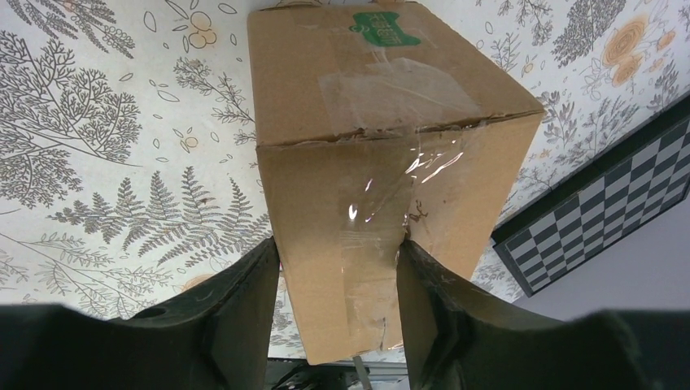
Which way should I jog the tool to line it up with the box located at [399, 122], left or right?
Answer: Looks like right.
